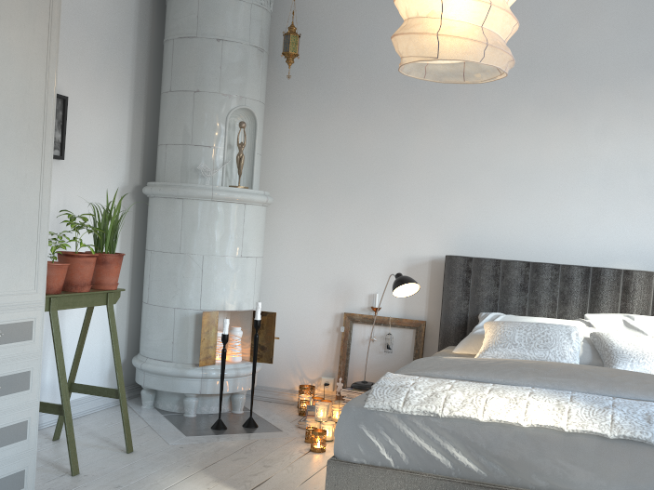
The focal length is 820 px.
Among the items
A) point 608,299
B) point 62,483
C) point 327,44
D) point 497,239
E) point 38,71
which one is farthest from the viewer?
point 327,44

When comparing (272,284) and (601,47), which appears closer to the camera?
(601,47)

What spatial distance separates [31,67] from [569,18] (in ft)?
10.2

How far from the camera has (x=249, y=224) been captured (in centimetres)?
488

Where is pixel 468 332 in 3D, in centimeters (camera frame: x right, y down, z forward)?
(83, 52, 482)

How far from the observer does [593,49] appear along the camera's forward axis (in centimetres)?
476

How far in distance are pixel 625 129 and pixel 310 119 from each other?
1.93 meters

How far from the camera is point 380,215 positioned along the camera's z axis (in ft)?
16.9

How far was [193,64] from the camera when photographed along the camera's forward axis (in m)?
4.79

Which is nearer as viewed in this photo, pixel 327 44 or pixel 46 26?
pixel 46 26

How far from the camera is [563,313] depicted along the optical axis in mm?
4637

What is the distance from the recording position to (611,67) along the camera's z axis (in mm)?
4719

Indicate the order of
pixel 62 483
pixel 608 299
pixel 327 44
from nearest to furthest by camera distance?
pixel 62 483
pixel 608 299
pixel 327 44

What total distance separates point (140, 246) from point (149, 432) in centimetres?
130

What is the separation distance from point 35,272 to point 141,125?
214 centimetres

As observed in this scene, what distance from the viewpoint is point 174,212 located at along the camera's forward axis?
477 cm

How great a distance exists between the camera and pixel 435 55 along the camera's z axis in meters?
2.10

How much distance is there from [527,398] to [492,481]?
12.4 inches

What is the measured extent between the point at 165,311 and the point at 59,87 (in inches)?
53.1

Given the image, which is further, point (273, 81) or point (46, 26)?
point (273, 81)

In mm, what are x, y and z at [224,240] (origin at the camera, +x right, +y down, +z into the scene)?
(-586, -25, 4773)

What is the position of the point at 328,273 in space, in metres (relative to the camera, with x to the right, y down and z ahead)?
(0.01, 0.19, 5.27)

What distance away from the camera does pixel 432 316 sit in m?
5.05
